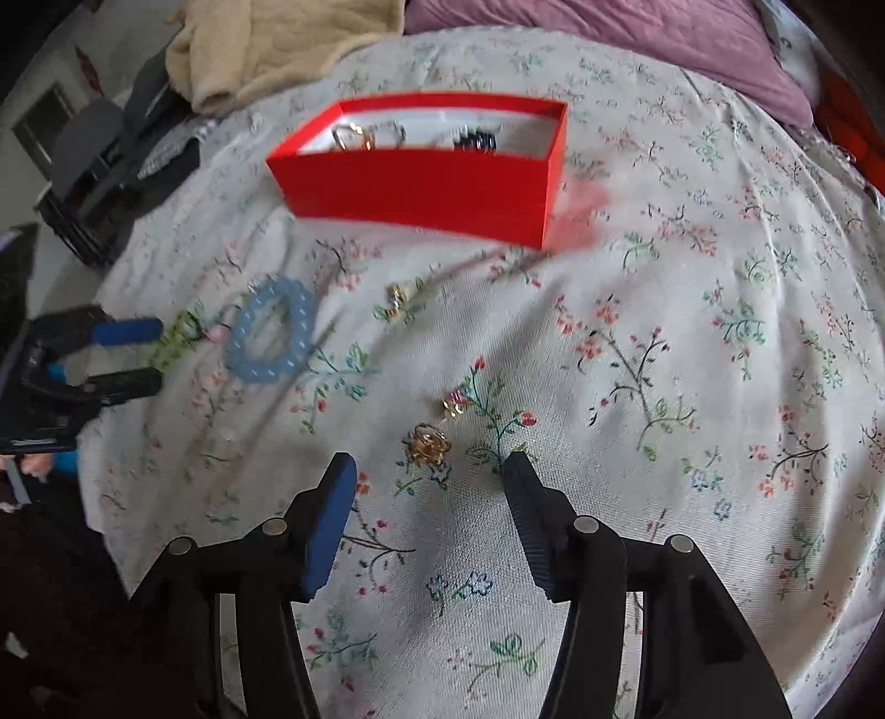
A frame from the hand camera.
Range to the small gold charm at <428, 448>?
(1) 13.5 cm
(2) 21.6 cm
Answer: 1
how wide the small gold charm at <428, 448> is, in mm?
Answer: 16 mm
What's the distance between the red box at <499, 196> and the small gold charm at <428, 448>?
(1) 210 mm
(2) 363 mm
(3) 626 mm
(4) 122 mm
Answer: 4
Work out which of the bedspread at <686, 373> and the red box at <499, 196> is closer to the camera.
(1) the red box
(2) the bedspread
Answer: 2
